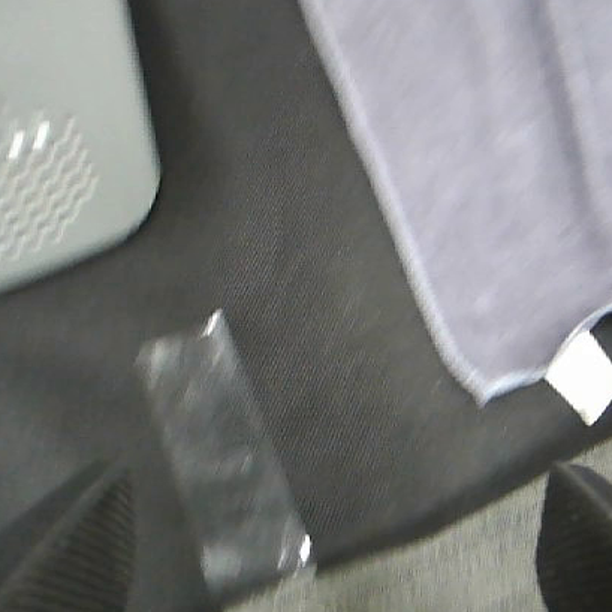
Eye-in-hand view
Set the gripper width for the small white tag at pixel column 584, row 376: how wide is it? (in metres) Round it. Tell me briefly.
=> That'd be about 0.03 metres.
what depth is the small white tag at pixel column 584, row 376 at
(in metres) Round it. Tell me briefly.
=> Close to 0.37 metres.
